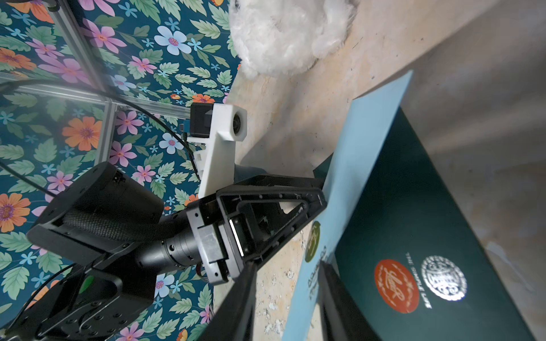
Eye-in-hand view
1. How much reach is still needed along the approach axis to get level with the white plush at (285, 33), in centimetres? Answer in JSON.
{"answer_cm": 15.5}
